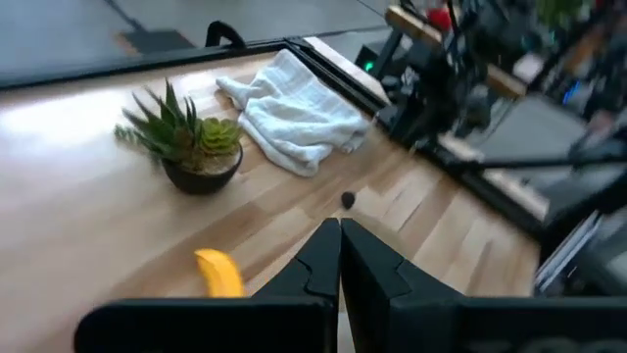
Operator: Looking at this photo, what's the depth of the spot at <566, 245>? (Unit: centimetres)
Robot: 56.5 centimetres
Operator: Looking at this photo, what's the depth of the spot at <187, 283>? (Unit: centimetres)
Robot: 34.2 centimetres
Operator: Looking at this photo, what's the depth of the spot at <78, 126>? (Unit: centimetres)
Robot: 43.0 centimetres
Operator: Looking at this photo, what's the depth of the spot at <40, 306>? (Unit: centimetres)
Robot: 28.3 centimetres
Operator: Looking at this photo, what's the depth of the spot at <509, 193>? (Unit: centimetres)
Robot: 70.7 centimetres
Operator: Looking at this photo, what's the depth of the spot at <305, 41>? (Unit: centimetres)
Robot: 84.8 centimetres
